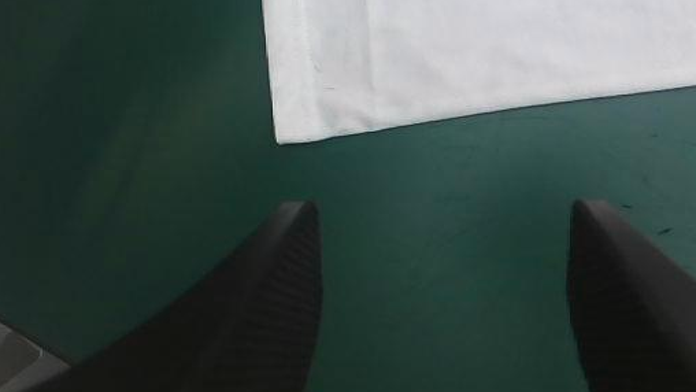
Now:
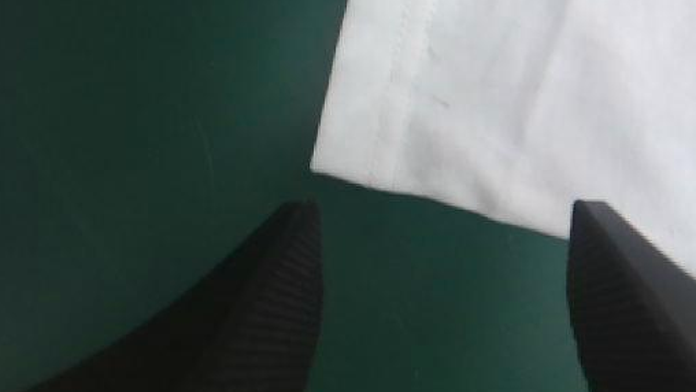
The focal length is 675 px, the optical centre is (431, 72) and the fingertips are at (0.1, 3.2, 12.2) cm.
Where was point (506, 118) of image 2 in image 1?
[362, 81]
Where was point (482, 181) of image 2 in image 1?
[362, 115]
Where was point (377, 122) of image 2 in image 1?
[302, 109]
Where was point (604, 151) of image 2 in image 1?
[412, 74]
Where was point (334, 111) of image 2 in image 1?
[279, 113]
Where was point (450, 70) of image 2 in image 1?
[328, 72]
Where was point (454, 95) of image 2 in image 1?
[334, 82]
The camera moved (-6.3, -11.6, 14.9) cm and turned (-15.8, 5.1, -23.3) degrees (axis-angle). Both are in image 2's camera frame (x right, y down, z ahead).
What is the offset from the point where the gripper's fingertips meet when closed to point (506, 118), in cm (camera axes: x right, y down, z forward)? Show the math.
Same point in image 1: (362, 81)
Lens distortion: small
Corrected for the turn = (362, 81) rotated by (15.8, -5.1, 23.3) degrees = (339, -148)
Disparity in y = -148 − 118 = -266 px
Pixels from centre = -148 − 72 = -220 px
Depth = (focal length × move down − pixels from centre × move ahead) ÷ disparity = (675 × (-11.6) − (-220) × 14.9) ÷ (-266) = (-7830 − (-3278)) ÷ (-266) = -4552 ÷ (-266) = 17.1 cm
Right of the camera = (x − centre x) × depth ÷ focal length = (506 − 431) × 17.1 ÷ 675 = 1.9 cm
Down from the camera = (y − centre y) × depth ÷ focal length = (118 − 72) × 17.1 ÷ 675 = 1.2 cm
From the fingertips = (right, down, depth) − fingertips = (1.9, 1.2, 17.1) − (0.1, 3.2, 12.2) = (1.8, -2.0, 4.9) cm
Between the fingers? no
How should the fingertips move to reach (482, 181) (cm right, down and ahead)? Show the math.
Same point in image 1: (362, 115)
Lens distortion: small
Corrected for the turn = (362, 115) rotated by (15.8, -5.1, 23.3) degrees = (326, -114)
Disparity in y = -114 − 181 = -295 px
Pixels from centre = -114 − 72 = -186 px
Depth = (focal length × move down − pixels from centre × move ahead) ÷ disparity = (675 × (-11.6) − (-186) × 14.9) ÷ (-295) = (-7830 − (-2771.4)) ÷ (-295) = -5058.6 ÷ (-295) = 17.1 cm
Right of the camera = (x − centre x) × depth ÷ focal length = (482 − 431) × 17.1 ÷ 675 = 1.3 cm
Down from the camera = (y − centre y) × depth ÷ focal length = (181 − 72) × 17.1 ÷ 675 = 2.8 cm
From the fingertips = (right, down, depth) − fingertips = (1.3, 2.8, 17.1) − (0.1, 3.2, 12.2) = (1.2, -0.4, 4.9) cm
Between the fingers? no
